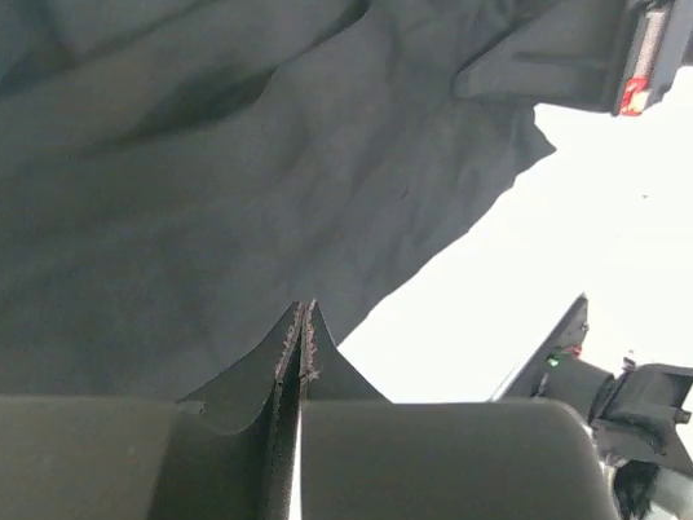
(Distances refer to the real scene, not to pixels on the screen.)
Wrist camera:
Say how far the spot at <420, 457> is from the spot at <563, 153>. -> I'd say 46.5 centimeters.
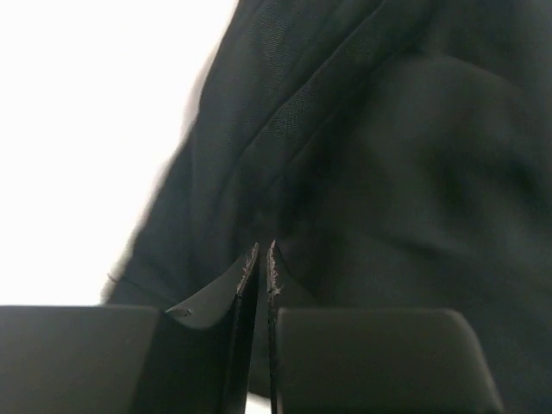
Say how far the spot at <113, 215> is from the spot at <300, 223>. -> I'd say 12.7 centimeters.
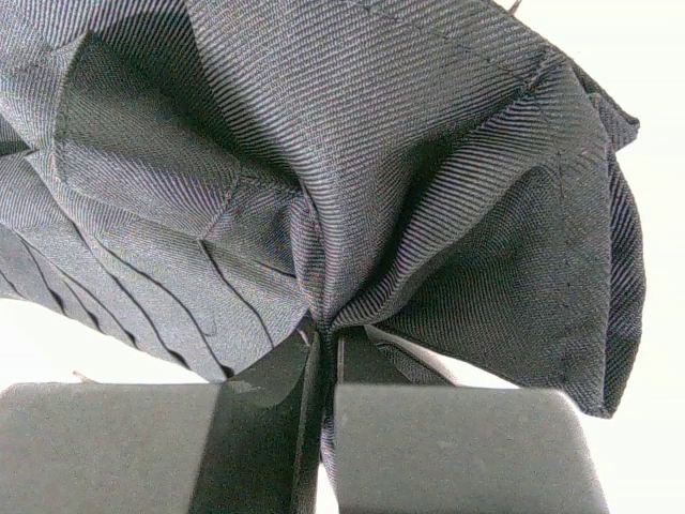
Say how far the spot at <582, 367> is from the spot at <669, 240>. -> I'd say 3.9 centimeters.
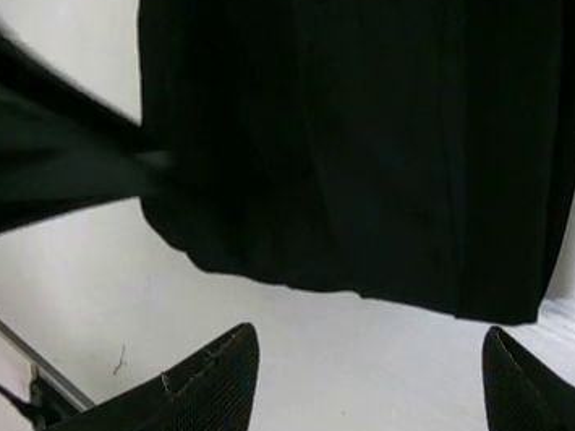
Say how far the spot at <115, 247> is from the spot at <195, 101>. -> I'd say 23.4 centimeters.
